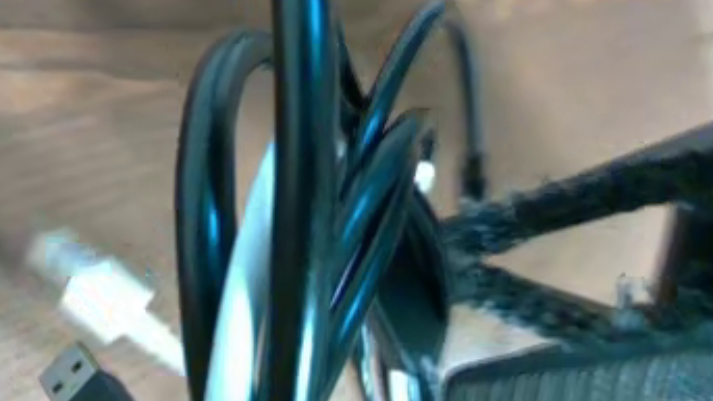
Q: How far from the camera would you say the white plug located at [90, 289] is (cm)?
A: 23.7 cm.
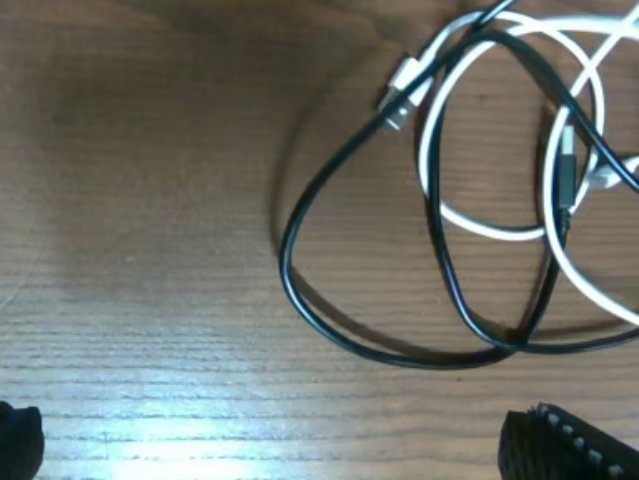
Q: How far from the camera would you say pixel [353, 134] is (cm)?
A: 21.5 cm.
